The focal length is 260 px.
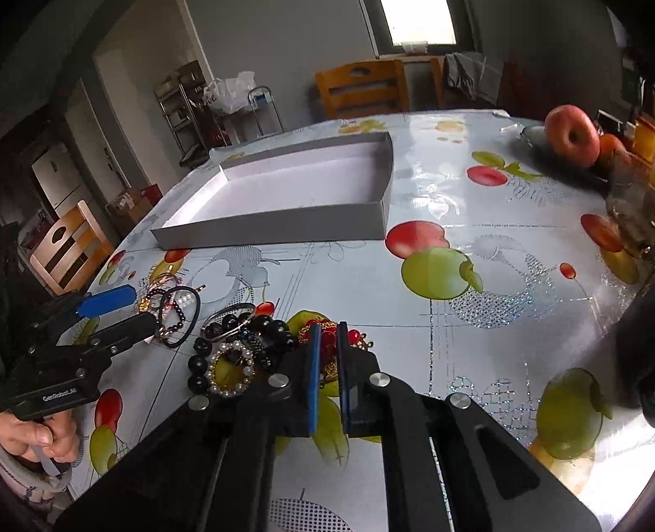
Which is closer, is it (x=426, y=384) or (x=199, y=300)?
(x=426, y=384)

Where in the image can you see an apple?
(573, 135)

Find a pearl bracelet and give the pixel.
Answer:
(229,370)

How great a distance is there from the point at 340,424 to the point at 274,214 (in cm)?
16.5

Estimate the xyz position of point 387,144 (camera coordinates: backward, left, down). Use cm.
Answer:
(-31.0, -8.0, -16.3)

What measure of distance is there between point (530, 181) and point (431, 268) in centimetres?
20.0

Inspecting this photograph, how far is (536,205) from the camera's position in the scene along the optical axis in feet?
0.626

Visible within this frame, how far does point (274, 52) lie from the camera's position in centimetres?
95.5

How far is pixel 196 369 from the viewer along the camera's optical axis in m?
0.146

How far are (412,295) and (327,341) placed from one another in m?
0.067

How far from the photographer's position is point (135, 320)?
131 mm

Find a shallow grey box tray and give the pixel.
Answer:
[279, 233]

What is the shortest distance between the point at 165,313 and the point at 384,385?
0.729 ft

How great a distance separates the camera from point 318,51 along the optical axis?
931 mm

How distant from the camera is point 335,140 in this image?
0.332 meters

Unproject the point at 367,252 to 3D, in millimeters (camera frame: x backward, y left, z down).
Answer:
(-203, -32, -11)

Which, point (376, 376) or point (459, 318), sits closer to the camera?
point (376, 376)

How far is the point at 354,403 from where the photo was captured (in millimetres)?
67

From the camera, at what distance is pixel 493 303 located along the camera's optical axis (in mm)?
140

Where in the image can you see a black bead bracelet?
[270,327]

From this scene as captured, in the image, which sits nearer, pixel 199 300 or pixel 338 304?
pixel 338 304
